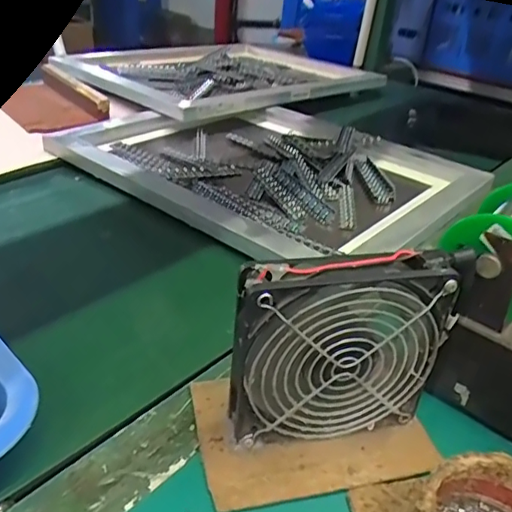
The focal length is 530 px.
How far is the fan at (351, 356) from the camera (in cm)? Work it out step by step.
Edge pixels: (234, 334), (447, 334)
True size ~ 12.5 cm
Size in pixels = 447 - 234 = 213 px
Depth = focal length * true size / size in pixels = 530 * 12.5 / 213 = 31.1 cm
